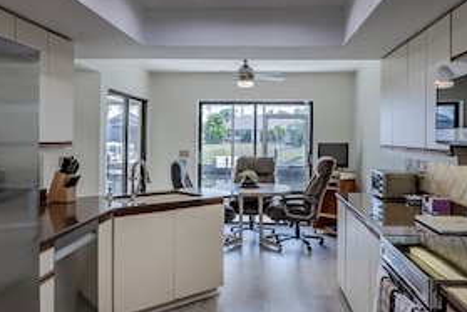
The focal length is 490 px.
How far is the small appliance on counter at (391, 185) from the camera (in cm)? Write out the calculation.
Edge pixels: (370, 185), (416, 185)
Physical span ≈ 38.7 cm
Span in the image = 416 - 370 = 46 px
Distance from the camera = focal length · physical span / span in the image = 490 · 38.7 / 46 = 412.2 cm
